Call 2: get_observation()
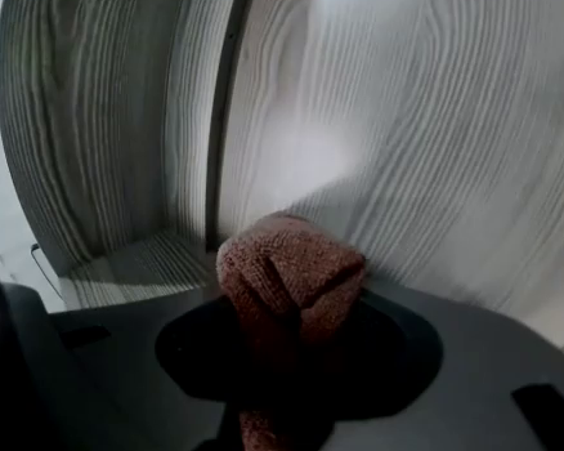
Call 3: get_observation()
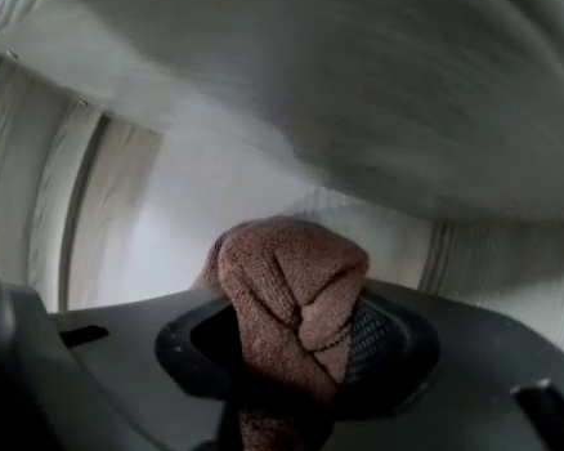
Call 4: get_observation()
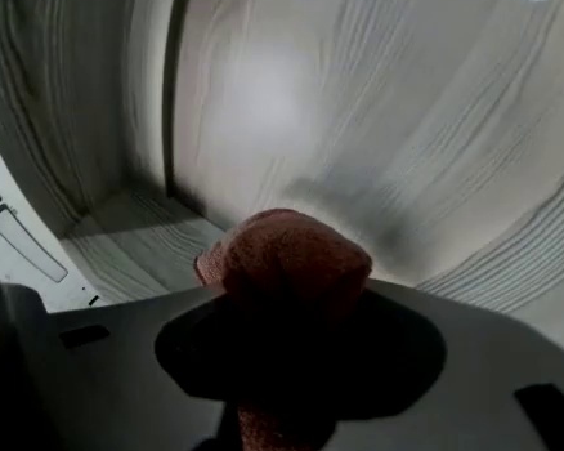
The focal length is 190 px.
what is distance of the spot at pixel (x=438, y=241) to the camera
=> approx. 0.127 m
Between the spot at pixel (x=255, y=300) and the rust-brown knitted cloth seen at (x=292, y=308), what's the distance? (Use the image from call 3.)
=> approx. 0.016 m
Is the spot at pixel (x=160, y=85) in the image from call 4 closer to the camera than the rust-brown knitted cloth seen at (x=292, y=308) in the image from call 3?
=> no
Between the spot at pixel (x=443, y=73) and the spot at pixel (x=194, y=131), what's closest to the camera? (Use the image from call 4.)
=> the spot at pixel (x=443, y=73)
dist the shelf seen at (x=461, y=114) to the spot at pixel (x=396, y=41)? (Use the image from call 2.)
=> approx. 0.040 m
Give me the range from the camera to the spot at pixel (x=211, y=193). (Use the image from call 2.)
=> approx. 0.147 m
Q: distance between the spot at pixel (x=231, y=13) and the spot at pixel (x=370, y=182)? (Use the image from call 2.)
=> approx. 0.124 m
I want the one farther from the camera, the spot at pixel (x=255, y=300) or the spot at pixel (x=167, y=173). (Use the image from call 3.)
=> the spot at pixel (x=167, y=173)
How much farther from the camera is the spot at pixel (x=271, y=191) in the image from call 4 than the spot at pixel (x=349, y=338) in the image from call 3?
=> 0.071 m
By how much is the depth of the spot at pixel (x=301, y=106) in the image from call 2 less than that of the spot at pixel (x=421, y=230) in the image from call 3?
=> 0.026 m
